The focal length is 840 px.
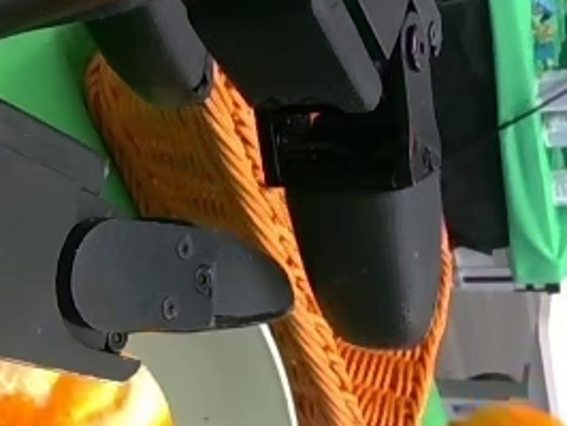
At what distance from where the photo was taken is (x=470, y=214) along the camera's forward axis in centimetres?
111.8

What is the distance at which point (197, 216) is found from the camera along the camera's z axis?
35.9 cm

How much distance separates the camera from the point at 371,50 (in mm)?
149

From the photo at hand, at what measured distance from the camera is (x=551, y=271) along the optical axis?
113.0 centimetres

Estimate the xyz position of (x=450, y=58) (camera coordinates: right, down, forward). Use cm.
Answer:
(20.1, -18.6, 98.8)

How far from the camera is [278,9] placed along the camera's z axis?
0.433 ft

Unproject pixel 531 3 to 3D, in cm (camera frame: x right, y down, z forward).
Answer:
(31.4, -26.6, 102.7)

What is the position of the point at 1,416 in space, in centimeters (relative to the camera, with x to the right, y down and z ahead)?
(-6.6, 4.8, 20.2)

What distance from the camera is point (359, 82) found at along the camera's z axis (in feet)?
0.469

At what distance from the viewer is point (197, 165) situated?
1.077ft

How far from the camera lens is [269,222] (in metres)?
0.321

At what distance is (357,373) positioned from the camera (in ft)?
1.620
